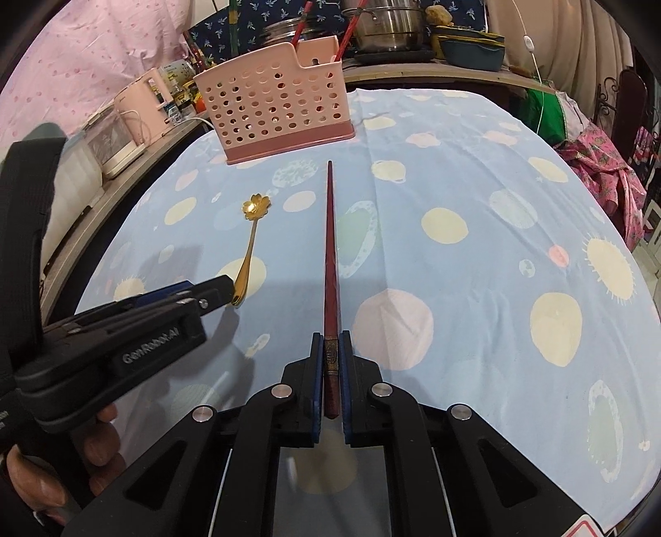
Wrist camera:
From the lens, the dark red chopstick @ column 330, row 264 is about 16 cm away.
The camera is separated from the spot at column 212, row 81 by 22 cm.
The actual distance between the spot at column 490, row 422 and the dark red chopstick @ column 330, row 264 is close to 13 cm.
The depth of the spot at column 435, row 143 minus the depth of the spot at column 435, row 327 comes out to 12 cm.
The spot at column 462, row 200 and the spot at column 212, row 81 sit about 32 cm from each other.
The range offset of the spot at column 444, row 327 beyond the spot at column 490, row 422 is 4 cm.
The spot at column 462, row 200 appears at a camera distance of 18 cm.
In this image, the depth of the spot at column 464, row 208 is roughly 18 cm.
